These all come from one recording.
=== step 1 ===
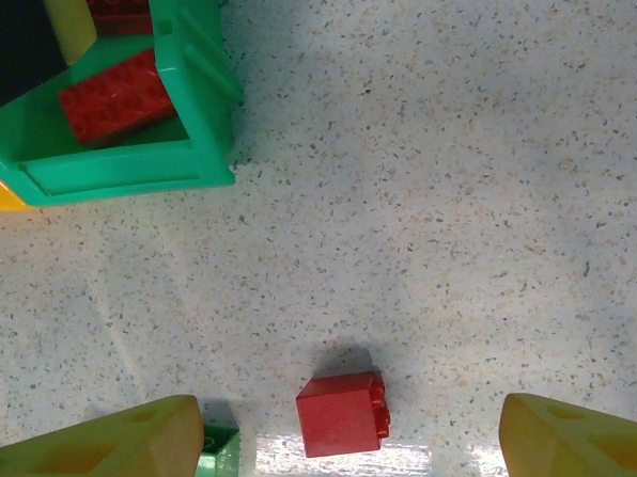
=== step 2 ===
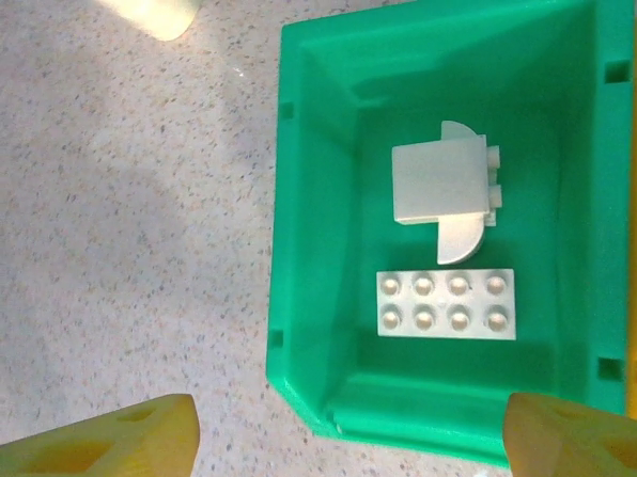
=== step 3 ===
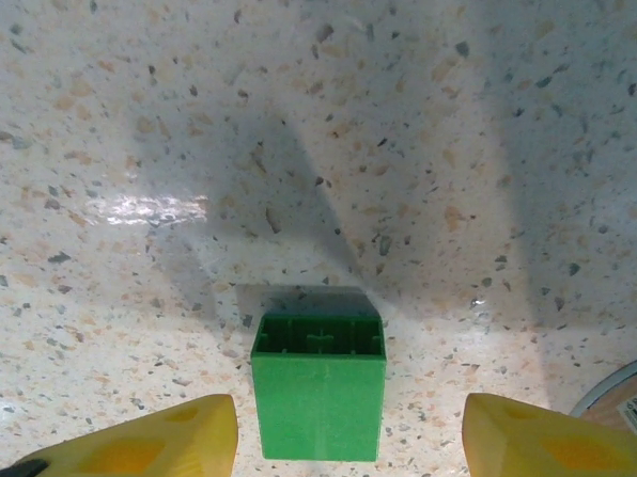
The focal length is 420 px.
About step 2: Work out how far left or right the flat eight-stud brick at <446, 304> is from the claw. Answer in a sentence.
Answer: Relative to the jaws, the side-to-side position of the flat eight-stud brick at <446, 304> is 4.6 cm right.
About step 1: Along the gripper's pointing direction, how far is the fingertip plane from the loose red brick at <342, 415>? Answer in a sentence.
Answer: Ignoring sideways offset, the loose red brick at <342, 415> is ahead of the fingertips along the gripper's axis by 8.5 cm.
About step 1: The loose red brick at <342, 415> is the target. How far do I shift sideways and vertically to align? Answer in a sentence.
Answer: Lining up the fingers on the loose red brick at <342, 415> means moving them 0.2 cm left and 9.0 cm down.
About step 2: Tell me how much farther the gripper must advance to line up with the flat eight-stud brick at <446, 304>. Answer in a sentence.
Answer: The fingertips would draw level with the flat eight-stud brick at <446, 304> after a forward move of 9.7 cm.
